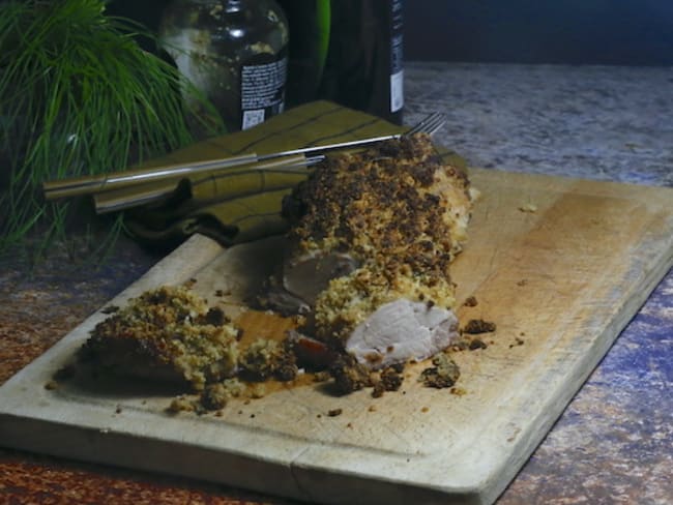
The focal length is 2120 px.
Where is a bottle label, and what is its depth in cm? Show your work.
Position in the image: (262, 90)
Edge pixels: (246, 128), (276, 55)
Apparent span = √((276 − 246)² + (128 − 55)²) = 79 px
Actual span ≈ 5.0 cm
Depth = focal length × actual span ÷ apparent span = 2120 × 5.0 ÷ 79 = 134.2 cm
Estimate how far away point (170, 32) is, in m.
1.332
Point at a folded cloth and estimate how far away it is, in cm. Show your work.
Position in the image: (246, 185)
Edge pixels: (138, 238), (368, 114)
Apparent span = √((368 − 138)² + (238 − 114)²) = 261 px
Actual span ≈ 15.2 cm
Depth = focal length × actual span ÷ apparent span = 2120 × 15.2 ÷ 261 = 123.5 cm
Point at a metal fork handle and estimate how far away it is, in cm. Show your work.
Position in the image: (223, 162)
Edge pixels: (46, 194), (443, 122)
Apparent span = √((443 − 46)² + (194 − 122)²) = 403 px
Actual span ≈ 22.9 cm
Depth = focal length × actual span ÷ apparent span = 2120 × 22.9 ÷ 403 = 120.5 cm
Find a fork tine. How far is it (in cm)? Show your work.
Position in the image: (429, 124)
Edge pixels: (405, 134), (445, 117)
Apparent span = √((445 − 405)² + (134 − 117)²) = 43 px
Actual span ≈ 2.7 cm
Depth = focal length × actual span ÷ apparent span = 2120 × 2.7 ÷ 43 = 133.1 cm
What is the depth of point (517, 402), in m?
1.015
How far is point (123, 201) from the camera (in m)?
1.213
